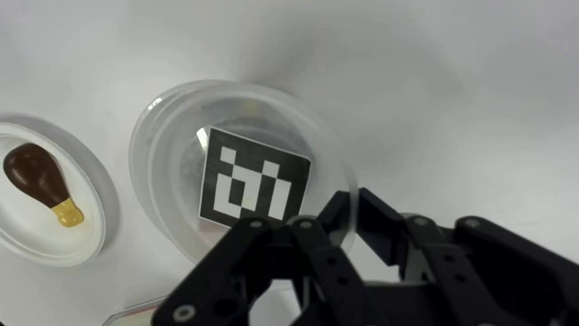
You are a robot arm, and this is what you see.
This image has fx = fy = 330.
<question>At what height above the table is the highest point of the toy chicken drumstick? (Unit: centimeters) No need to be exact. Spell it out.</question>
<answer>two centimetres</answer>
